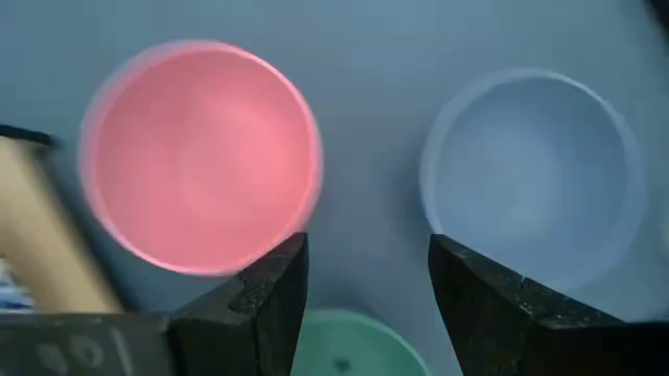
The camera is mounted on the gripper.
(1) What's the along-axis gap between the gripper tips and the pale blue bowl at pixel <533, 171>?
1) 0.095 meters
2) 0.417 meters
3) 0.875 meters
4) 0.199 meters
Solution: 4)
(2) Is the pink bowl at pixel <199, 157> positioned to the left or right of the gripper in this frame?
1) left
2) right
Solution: 1)
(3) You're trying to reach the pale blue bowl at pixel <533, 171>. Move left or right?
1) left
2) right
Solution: 2)
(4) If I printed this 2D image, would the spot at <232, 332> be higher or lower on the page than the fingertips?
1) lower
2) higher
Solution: 1)
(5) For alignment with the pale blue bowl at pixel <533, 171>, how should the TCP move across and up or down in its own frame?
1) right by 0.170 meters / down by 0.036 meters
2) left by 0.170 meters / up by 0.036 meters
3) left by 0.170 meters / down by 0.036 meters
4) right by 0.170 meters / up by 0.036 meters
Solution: 1)
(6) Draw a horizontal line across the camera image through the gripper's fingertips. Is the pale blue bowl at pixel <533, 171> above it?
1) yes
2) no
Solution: 1)
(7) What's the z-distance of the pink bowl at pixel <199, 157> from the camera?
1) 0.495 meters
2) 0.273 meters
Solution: 2)
